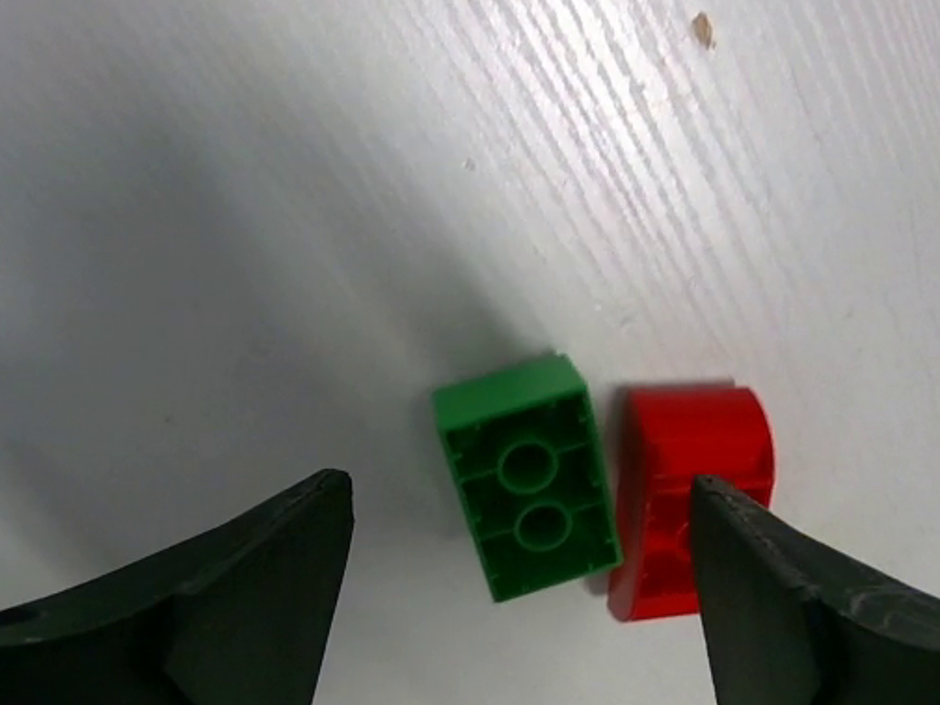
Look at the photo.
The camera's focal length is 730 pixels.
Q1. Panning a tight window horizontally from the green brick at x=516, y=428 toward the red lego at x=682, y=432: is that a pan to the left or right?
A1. right

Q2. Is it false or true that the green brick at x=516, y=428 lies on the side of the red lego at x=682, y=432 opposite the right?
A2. true

